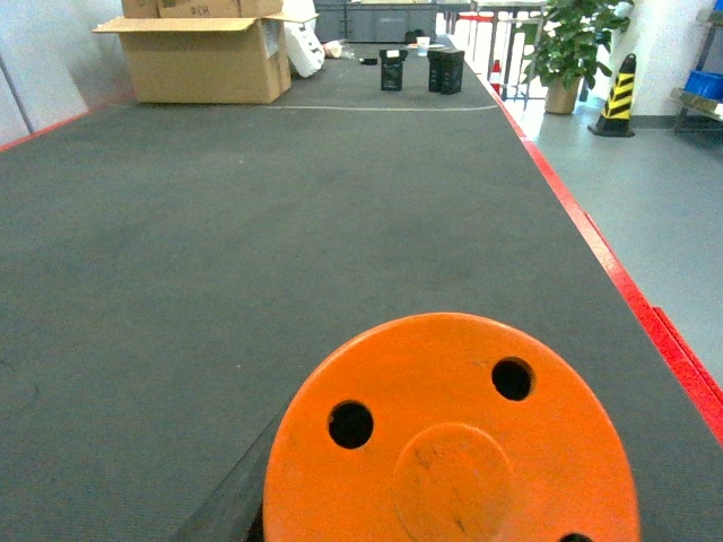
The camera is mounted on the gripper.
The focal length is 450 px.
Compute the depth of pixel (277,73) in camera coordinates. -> 149.1 cm
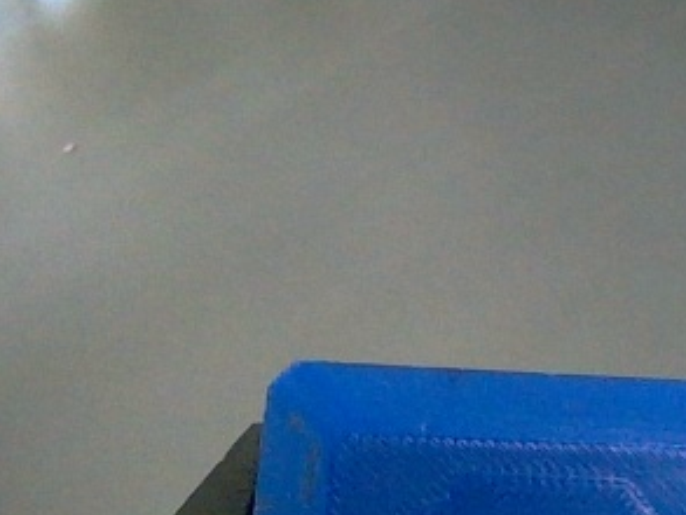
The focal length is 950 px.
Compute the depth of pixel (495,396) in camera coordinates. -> 7.3 cm
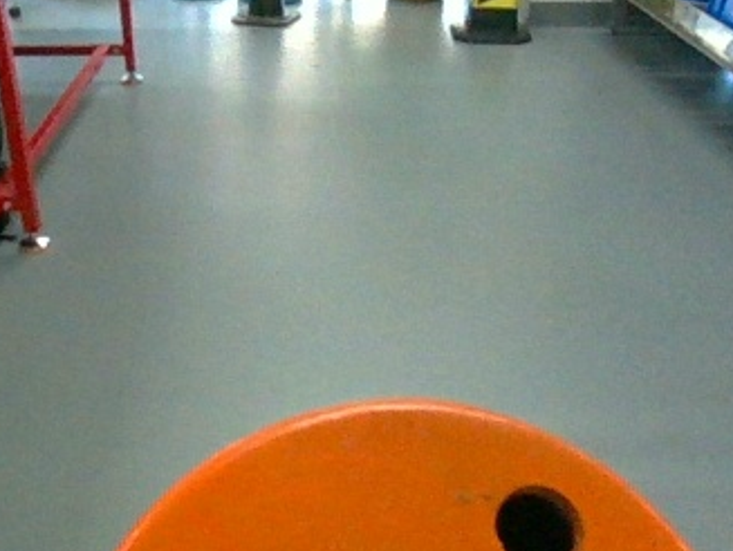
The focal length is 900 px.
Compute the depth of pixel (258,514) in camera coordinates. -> 7.6 cm
